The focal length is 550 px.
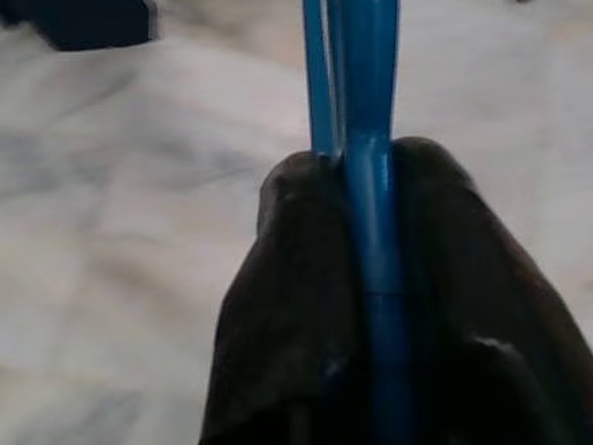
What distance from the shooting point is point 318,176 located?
7.8 cm

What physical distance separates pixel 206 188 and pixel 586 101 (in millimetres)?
572

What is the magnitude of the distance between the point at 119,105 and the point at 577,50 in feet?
2.335

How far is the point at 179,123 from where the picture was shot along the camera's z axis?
0.824 metres

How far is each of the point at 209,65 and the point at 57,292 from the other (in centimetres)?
41.6

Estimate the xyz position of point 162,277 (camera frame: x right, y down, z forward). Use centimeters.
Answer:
(-19.1, 7.7, 76.6)

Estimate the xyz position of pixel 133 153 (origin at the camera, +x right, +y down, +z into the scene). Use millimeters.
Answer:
(-250, -106, 817)

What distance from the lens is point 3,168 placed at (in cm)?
83.1

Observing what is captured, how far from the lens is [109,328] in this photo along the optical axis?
0.754m

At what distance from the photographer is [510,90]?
80.2cm

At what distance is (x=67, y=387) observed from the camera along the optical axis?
73.8 cm

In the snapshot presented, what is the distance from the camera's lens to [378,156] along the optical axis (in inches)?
2.98

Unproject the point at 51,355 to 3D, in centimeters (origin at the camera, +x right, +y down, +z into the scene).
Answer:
(-34.2, 18.5, 75.3)

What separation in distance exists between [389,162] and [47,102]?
912 millimetres

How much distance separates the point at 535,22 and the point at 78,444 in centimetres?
89.1

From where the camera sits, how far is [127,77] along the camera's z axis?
860 mm

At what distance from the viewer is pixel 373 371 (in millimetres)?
66
